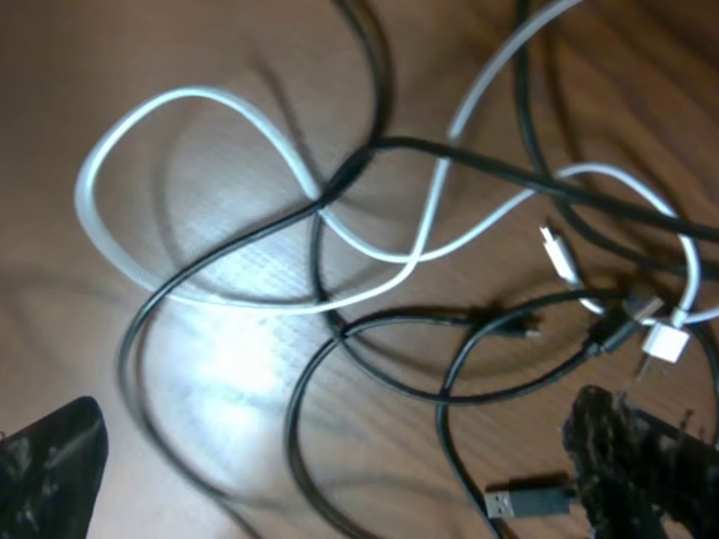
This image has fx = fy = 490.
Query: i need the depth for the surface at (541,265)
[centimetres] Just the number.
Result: 22.6
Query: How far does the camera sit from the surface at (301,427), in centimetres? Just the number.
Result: 26.3
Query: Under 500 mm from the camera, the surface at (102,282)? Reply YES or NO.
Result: YES.
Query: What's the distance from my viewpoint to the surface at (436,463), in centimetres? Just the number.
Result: 26.3
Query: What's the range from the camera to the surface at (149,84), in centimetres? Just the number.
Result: 21.5
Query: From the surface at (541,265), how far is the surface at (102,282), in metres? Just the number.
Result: 0.219
